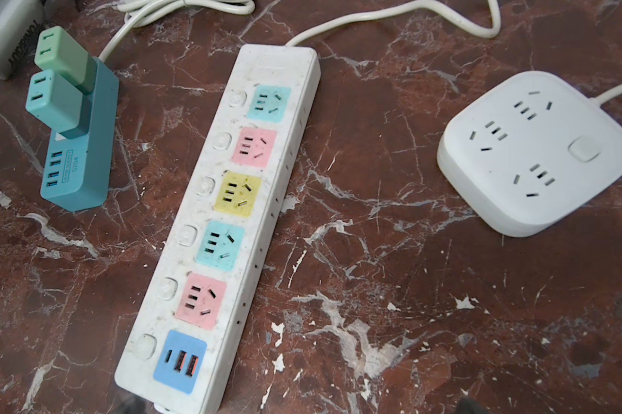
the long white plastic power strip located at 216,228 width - 8.2 centimetres
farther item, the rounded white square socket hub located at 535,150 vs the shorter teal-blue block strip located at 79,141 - the shorter teal-blue block strip
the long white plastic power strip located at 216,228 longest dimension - 30.2 centimetres
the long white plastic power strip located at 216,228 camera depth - 25.9 centimetres
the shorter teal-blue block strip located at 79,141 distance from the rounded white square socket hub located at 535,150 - 39.9 centimetres
